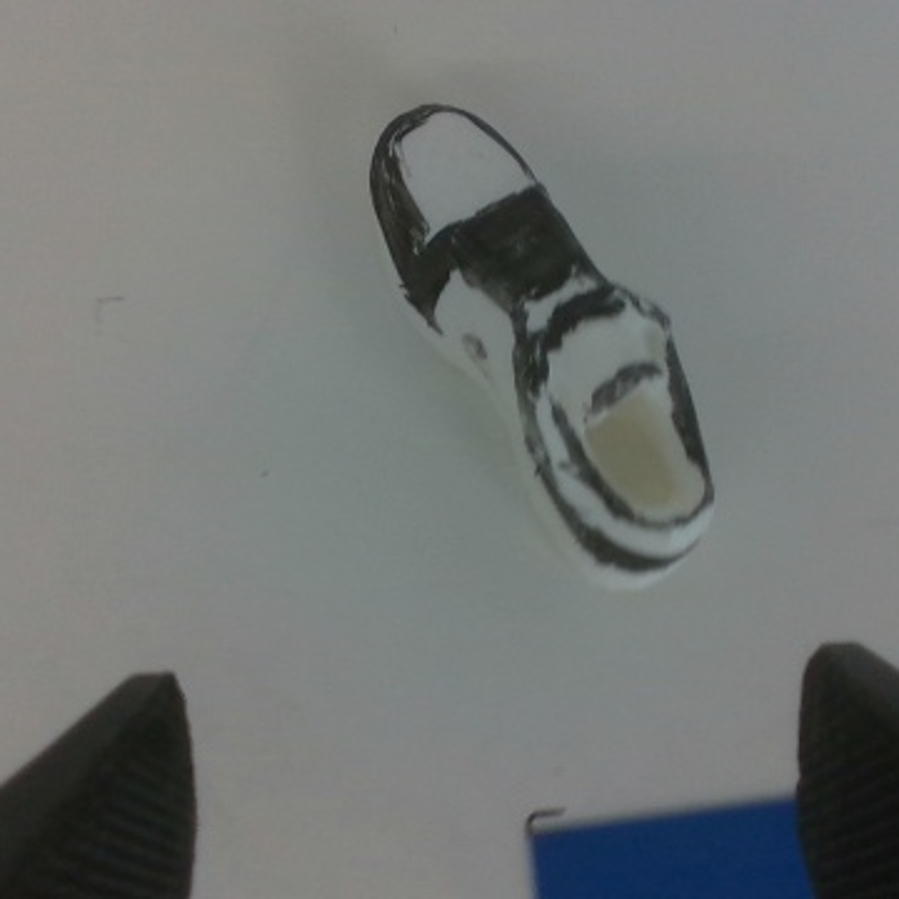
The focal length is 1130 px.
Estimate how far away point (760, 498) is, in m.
0.38
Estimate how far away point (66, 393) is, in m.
0.35
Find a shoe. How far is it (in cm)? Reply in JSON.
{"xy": [545, 350], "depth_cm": 30.8}
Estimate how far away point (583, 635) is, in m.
0.36
